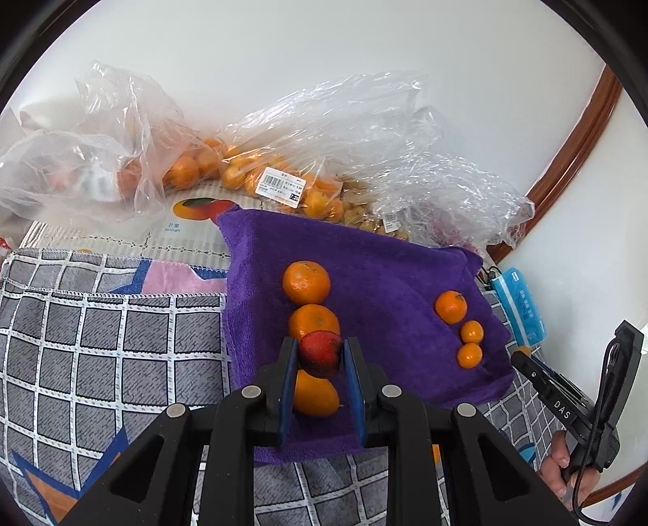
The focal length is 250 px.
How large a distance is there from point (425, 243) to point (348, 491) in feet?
1.120

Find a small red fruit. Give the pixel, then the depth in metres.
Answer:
(320, 356), 0.111 metres

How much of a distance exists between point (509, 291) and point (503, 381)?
22.3cm

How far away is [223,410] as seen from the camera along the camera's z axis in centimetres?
6.6

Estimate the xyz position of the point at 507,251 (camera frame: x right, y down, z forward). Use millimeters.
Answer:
(557, -91, 584)

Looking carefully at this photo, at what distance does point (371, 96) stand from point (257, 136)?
146mm

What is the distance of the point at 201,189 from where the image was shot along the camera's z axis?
0.879 ft

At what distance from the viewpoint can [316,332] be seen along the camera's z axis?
4.66 inches

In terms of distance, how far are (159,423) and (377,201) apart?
320 millimetres

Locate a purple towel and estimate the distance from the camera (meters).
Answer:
(385, 275), 0.295 meters

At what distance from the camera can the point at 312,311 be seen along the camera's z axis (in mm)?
188

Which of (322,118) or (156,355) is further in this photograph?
(322,118)

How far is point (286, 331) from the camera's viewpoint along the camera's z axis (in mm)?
197

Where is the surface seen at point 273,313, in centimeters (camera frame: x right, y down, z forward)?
(-3.6, 2.5, 19.3)

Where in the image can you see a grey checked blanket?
[101,344]

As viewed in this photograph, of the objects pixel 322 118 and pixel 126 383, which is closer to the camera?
pixel 126 383

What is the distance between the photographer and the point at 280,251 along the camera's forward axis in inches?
8.88

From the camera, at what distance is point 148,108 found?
0.110 meters

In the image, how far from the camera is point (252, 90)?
259 millimetres

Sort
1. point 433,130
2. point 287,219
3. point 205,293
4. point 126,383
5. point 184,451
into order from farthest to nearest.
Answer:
point 433,130, point 287,219, point 205,293, point 126,383, point 184,451
